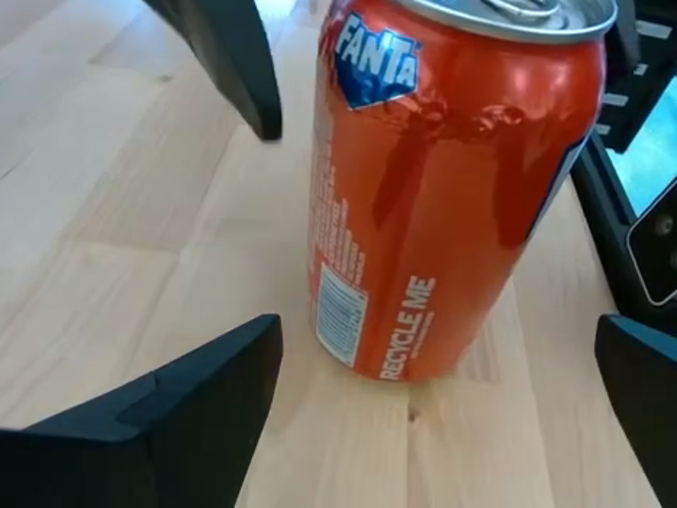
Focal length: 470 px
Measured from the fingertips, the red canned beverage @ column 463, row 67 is 6 centimeters away.
